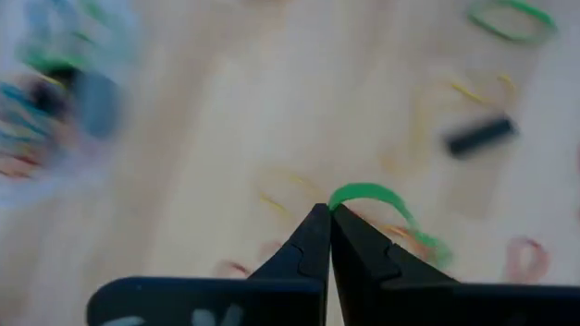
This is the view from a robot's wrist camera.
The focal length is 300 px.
The camera is separated from the surface at (x=365, y=218) by 10.5 inches.
Looking at the surface at (x=525, y=89) and the surface at (x=286, y=250), what sits nearer the lens is the surface at (x=286, y=250).
From the surface at (x=9, y=180) to the surface at (x=77, y=12) it is 6.8 inches.
The z-distance from the camera to the surface at (x=171, y=27) is 11.2 inches.
In camera coordinates, the surface at (x=182, y=256) has a depth of 10.7 inches.
Seen from the camera, the surface at (x=77, y=12) lies at a depth of 11.3 inches.
Measured from the camera, the surface at (x=9, y=180) is 11.1 inches away.
